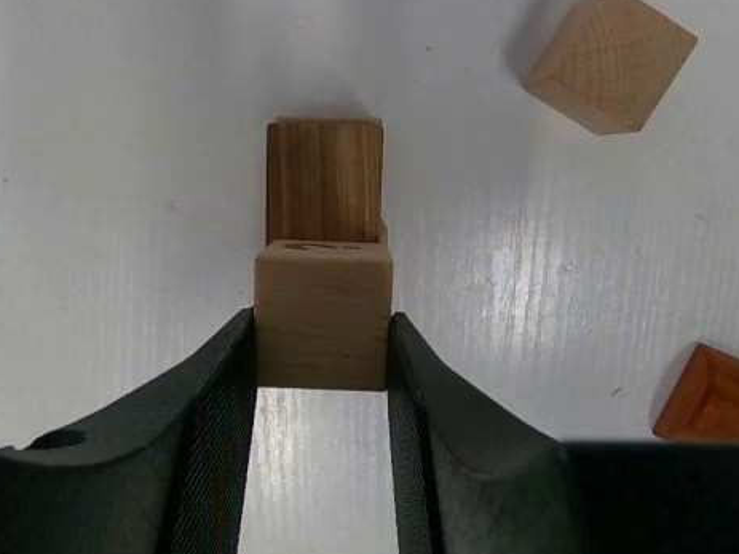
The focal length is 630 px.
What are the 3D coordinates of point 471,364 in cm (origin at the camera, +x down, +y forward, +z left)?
(3.0, 21.7, -3.5)

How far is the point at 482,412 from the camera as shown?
0.089 meters

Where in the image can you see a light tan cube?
(321, 291)

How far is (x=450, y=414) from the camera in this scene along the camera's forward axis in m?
0.088

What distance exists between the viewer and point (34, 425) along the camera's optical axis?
21.6 centimetres

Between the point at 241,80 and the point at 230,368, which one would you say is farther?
the point at 241,80

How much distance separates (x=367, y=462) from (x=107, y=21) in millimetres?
170

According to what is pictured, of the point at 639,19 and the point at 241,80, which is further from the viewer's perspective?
the point at 241,80

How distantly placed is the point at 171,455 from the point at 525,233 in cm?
15.7

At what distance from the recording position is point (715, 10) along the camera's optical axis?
0.196m

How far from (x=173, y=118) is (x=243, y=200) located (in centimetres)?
3.4

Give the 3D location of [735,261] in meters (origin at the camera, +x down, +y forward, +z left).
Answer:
(-0.006, 0.213, -0.123)

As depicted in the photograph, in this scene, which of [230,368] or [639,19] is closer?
[230,368]

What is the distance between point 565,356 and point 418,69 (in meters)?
0.108

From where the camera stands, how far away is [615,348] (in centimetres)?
21.7

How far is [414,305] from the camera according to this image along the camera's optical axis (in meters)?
0.212

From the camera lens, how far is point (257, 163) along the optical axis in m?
0.200

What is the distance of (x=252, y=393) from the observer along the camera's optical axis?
0.135 m
